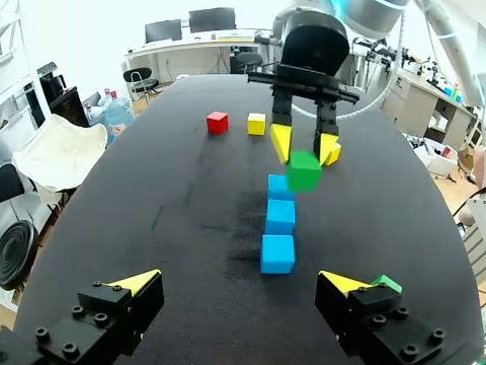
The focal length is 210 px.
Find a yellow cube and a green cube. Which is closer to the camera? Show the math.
Yellow cube: at (256, 120), depth ≈ 37.0 cm
Green cube: at (304, 166), depth ≈ 20.0 cm
Compare the depths: 20.0 < 37.0
Answer: green cube
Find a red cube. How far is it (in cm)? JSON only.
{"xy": [216, 120], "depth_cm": 37.4}
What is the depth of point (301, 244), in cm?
23.4
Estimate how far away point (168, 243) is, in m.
0.238
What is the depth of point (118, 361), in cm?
13.9
